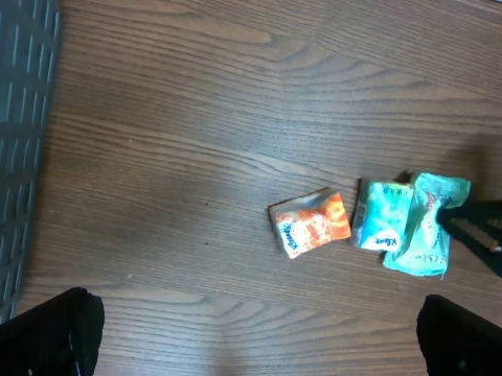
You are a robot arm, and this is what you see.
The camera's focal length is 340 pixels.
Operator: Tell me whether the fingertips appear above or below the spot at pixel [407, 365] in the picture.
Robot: Above
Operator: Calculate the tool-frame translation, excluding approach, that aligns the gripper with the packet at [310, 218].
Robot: Right 0.053m, then down 0.105m
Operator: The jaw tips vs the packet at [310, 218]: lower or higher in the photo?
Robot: Lower
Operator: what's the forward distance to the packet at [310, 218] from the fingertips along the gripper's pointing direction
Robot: About 0.222m
